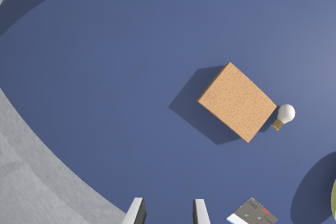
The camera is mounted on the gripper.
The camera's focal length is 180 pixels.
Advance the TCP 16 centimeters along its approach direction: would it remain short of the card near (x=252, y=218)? No
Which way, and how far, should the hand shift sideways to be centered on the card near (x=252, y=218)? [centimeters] Something like 12.2 centimeters to the right.
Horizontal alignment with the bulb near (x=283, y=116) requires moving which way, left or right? Right!
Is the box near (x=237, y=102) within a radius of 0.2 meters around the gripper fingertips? Yes
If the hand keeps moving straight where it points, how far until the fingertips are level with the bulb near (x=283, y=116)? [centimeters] Approx. 8.7 centimeters.
